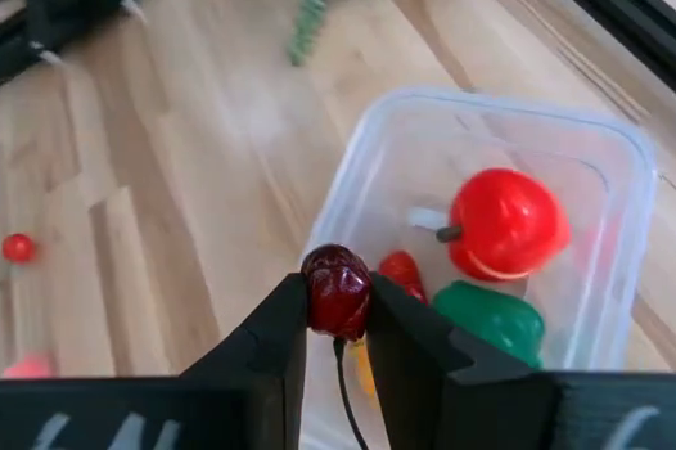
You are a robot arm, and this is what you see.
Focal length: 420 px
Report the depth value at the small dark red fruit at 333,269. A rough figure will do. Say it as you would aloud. Ten centimetres
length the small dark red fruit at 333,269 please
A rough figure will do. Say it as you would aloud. Two centimetres
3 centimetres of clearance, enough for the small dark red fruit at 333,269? Yes
